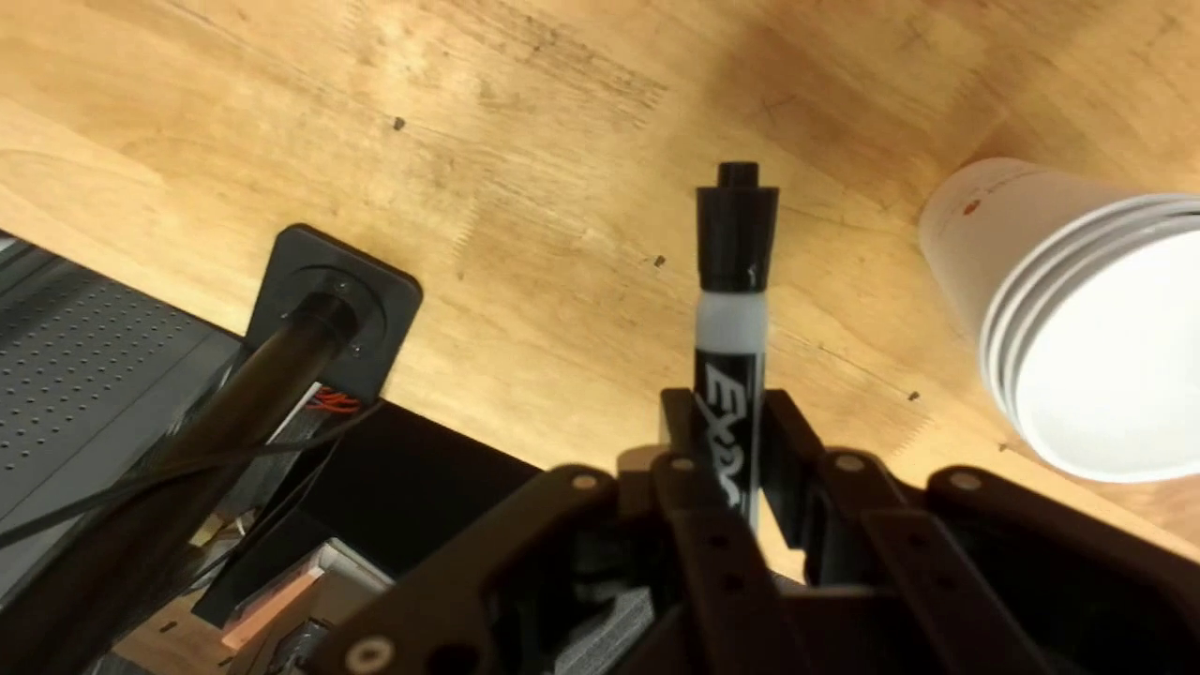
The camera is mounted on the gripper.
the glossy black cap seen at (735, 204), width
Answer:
approximately 1.7 cm
